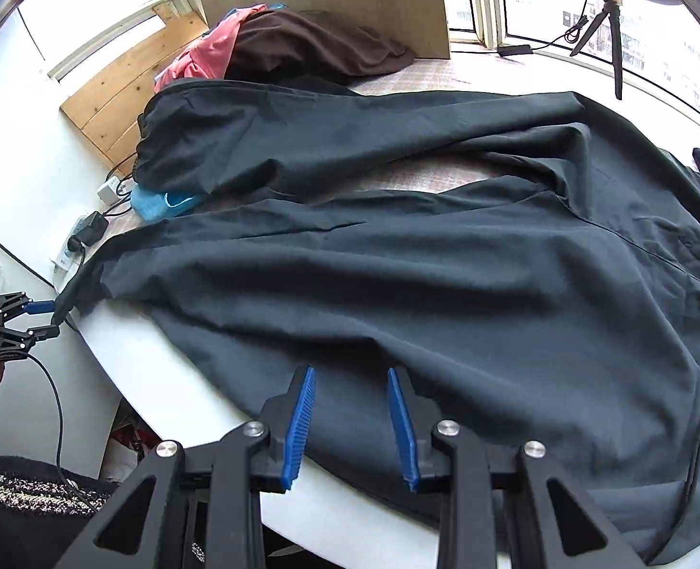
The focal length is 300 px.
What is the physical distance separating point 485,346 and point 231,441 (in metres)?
0.13

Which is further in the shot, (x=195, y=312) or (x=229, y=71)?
(x=229, y=71)

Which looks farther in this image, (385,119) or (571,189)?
(385,119)

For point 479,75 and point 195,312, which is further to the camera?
point 479,75

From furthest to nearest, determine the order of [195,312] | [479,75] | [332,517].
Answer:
[479,75] → [195,312] → [332,517]

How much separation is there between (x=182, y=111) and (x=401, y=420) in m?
0.38

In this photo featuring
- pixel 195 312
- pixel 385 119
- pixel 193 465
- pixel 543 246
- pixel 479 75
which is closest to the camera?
pixel 193 465

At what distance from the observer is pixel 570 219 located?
158 millimetres

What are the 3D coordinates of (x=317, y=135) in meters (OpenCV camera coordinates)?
(-0.034, -0.158, 0.282)

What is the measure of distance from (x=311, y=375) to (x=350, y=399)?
5.4 cm

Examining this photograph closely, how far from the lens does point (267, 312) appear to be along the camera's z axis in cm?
19.0

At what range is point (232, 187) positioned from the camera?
259 millimetres

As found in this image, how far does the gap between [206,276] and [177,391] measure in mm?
95

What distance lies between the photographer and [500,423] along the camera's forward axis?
121 millimetres

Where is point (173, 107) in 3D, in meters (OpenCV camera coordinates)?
(-0.212, -0.216, 0.259)

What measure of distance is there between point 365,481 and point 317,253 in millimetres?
139

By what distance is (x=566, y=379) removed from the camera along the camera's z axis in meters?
0.12

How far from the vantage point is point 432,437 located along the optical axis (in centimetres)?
7.2

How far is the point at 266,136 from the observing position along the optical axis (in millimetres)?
292

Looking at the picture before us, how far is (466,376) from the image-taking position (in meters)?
0.13

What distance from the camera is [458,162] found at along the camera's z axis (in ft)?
0.74

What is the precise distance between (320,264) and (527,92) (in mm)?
363

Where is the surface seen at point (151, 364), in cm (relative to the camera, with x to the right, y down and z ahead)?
(-17.9, 7.0, 21.2)
